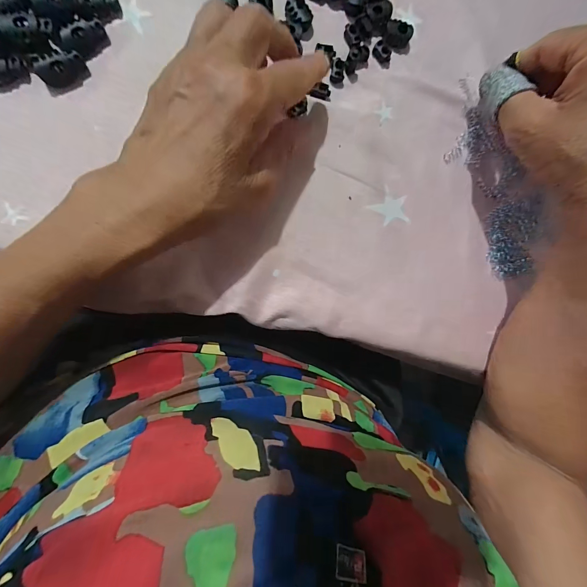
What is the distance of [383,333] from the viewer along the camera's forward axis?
0.780 ft

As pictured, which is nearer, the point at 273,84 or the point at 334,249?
the point at 273,84

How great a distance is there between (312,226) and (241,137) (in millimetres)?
93

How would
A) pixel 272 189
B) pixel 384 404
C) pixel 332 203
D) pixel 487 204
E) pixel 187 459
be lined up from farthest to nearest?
pixel 384 404
pixel 487 204
pixel 332 203
pixel 272 189
pixel 187 459

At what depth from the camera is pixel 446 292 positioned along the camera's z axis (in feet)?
0.821

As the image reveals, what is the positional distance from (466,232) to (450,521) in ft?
0.676

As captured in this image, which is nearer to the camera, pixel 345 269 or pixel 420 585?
pixel 420 585

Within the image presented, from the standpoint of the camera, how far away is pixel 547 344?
0.696 ft

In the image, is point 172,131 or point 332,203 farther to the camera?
point 332,203

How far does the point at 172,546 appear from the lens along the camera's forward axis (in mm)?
109

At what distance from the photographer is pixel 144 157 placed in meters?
0.149

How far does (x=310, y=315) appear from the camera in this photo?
9.02 inches

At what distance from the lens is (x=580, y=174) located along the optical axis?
175 mm

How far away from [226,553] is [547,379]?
233 millimetres

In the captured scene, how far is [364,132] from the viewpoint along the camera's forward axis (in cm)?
23.5

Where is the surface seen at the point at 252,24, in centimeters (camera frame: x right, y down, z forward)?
(-2.2, -14.1, 15.7)

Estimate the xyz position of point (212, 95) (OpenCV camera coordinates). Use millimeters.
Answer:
(-38, -94, 142)

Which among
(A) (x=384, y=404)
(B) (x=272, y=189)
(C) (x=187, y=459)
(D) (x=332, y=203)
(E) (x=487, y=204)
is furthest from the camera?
(A) (x=384, y=404)

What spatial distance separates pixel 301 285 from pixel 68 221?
0.477 feet

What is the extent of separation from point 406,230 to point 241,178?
146mm

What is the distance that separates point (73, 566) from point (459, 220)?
1.002 feet

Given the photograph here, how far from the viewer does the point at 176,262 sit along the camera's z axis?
21.6cm

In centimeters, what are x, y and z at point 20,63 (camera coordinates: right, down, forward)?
(-17.2, -14.5, 18.9)
